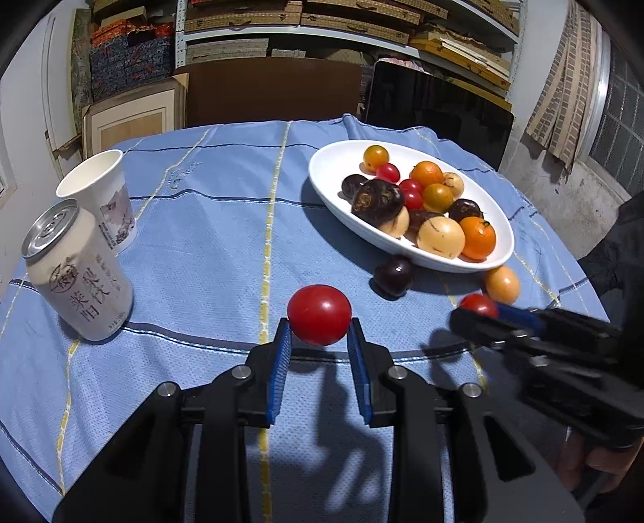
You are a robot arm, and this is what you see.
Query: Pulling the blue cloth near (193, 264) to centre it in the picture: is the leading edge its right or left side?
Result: Right
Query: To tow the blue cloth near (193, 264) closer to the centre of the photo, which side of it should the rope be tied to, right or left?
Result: Right
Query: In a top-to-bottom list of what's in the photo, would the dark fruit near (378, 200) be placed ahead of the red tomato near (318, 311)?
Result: Yes
